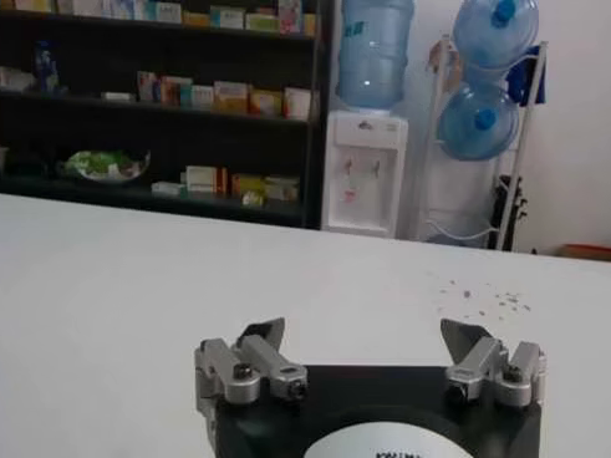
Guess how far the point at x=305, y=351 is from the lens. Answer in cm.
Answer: ~38.1 cm
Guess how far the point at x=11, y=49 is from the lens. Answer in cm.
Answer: ~197.7 cm
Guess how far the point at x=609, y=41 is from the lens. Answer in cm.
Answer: ~151.7 cm
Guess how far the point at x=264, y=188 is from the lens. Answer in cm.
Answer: ~185.7 cm
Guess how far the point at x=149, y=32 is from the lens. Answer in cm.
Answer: ~183.5 cm
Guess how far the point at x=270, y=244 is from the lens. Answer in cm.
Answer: ~60.0 cm
